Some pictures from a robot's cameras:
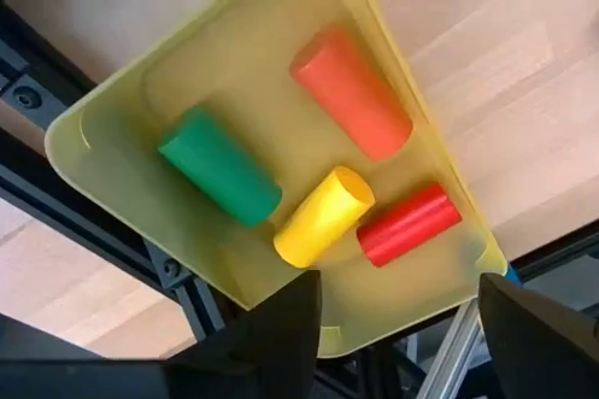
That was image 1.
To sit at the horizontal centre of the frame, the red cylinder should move left.
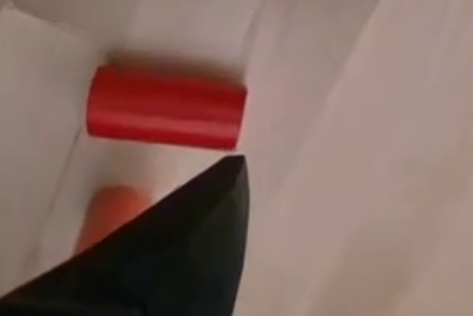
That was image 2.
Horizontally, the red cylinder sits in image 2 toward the left.
